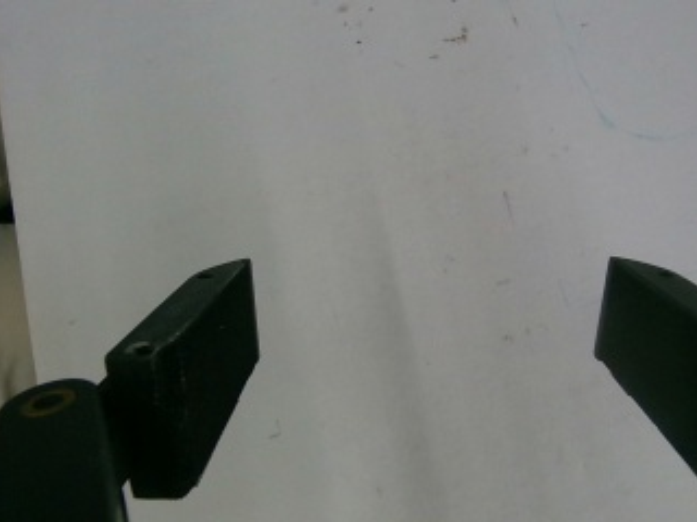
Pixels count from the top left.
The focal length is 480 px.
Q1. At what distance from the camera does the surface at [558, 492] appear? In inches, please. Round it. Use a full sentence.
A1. From where the picture was taken, the surface at [558, 492] is about 8 in away.

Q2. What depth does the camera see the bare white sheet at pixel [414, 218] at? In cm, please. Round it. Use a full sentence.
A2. In camera coordinates, the bare white sheet at pixel [414, 218] has a depth of 23 cm.

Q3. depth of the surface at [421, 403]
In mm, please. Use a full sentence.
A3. The estimated depth of the surface at [421, 403] from the camera is 217 mm.

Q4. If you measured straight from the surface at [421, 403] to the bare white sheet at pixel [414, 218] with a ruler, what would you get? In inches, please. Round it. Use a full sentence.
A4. As the crow flies, the surface at [421, 403] to the bare white sheet at pixel [414, 218] is 3 in.

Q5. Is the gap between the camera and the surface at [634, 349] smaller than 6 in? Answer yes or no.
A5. Yes.

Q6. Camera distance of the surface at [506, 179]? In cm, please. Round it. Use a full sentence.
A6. The surface at [506, 179] appears at a camera distance of 24 cm.

